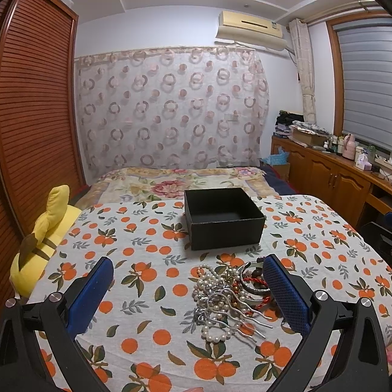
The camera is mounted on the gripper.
| the point at (x=264, y=150) or the point at (x=227, y=78) in front | point at (x=227, y=78) |
| estimated 3D distance, the black box at (x=225, y=222) to the yellow plush toy at (x=43, y=238) (inches) | 21 |
| the orange-print cloth at (x=143, y=241) range from camera (inches) | 13 |
